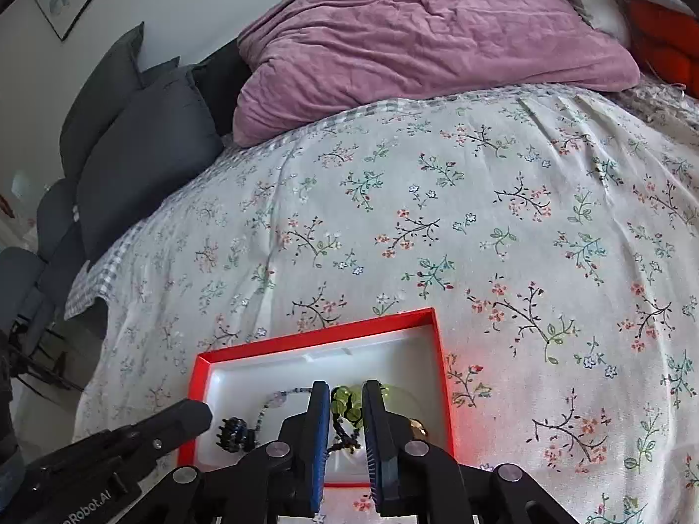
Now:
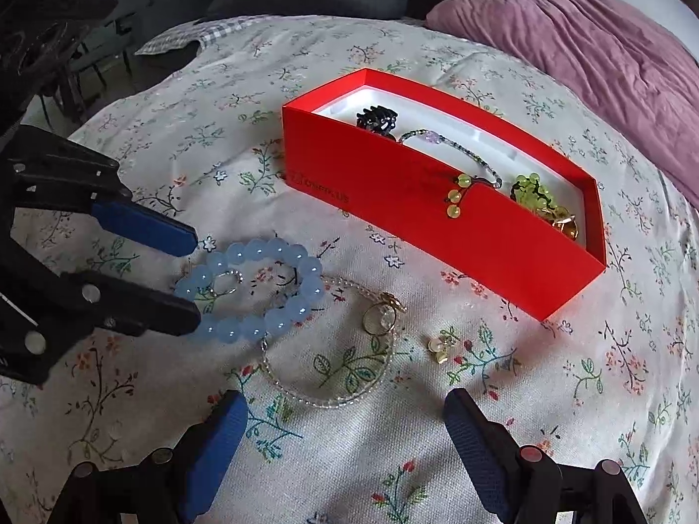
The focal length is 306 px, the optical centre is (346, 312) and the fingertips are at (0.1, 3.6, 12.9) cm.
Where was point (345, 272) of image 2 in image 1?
out of view
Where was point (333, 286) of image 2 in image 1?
out of view
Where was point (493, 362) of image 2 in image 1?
out of view
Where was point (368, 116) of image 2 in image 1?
[225, 433]
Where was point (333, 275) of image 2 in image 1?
out of view
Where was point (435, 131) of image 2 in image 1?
[278, 387]
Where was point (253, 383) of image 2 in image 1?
out of view
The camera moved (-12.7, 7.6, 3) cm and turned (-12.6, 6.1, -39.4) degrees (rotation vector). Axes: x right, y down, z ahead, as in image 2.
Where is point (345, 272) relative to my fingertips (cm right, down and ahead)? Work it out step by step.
In image 1: out of view, so can't triangulate
Depth by eye ≈ 14.8 cm
Right of the camera = (x - centre x) × depth / focal length = (345 - 346) × 14.8 / 306 = 0.0 cm
Down from the camera = (y - centre y) × depth / focal length = (272 - 312) × 14.8 / 306 = -1.9 cm
Offset = (right, down, depth) - fingertips = (0.0, -1.9, 14.8) - (0.1, 3.6, 12.9) = (-0.1, -5.5, 1.9) cm
Would closing now pinch that exact spot? no
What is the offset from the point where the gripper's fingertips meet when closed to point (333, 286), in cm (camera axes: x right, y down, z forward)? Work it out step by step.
In image 1: out of view, so can't triangulate
Depth by eye ≈ 14.4 cm
Right of the camera = (x - centre x) × depth / focal length = (333 - 346) × 14.4 / 306 = -0.6 cm
Down from the camera = (y - centre y) × depth / focal length = (286 - 312) × 14.4 / 306 = -1.2 cm
Offset = (right, down, depth) - fingertips = (-0.6, -1.2, 14.4) - (0.1, 3.6, 12.9) = (-0.7, -4.8, 1.5) cm
Would closing now pinch that exact spot? no
